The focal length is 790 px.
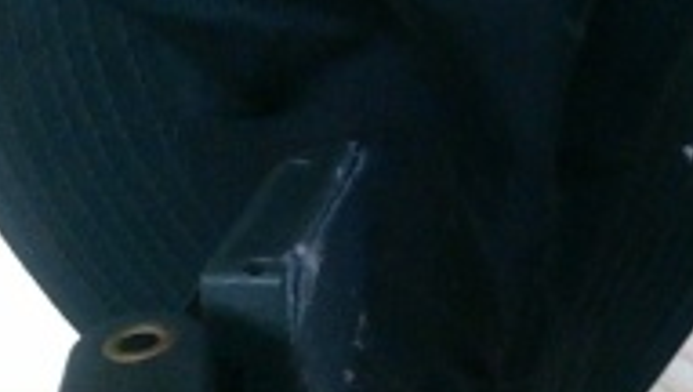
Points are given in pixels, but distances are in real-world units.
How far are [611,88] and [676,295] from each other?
0.064 m

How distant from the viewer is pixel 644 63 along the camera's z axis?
0.742 feet

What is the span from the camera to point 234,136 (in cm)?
22.1

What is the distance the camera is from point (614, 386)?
22.3 centimetres

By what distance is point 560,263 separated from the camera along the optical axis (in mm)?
221

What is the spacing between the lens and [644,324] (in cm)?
22.3

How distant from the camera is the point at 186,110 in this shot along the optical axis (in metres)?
0.221

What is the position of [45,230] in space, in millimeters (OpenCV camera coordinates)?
(-80, 9, 227)

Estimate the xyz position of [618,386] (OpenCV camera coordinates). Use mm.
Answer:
(80, 56, 223)

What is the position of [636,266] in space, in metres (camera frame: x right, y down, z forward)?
(0.085, 0.021, 0.223)

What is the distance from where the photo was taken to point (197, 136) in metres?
0.221

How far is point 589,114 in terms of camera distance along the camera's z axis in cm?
22.5

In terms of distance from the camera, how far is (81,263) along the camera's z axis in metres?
0.226
